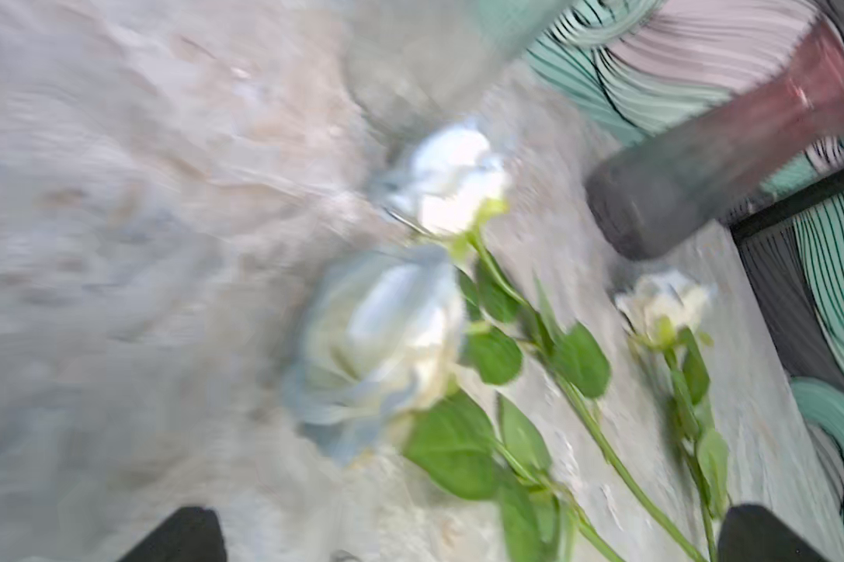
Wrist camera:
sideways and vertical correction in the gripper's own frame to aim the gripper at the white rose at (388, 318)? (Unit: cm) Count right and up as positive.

(-3.0, -2.5)

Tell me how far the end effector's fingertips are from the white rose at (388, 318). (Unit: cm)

10.5

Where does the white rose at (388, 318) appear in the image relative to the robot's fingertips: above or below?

above

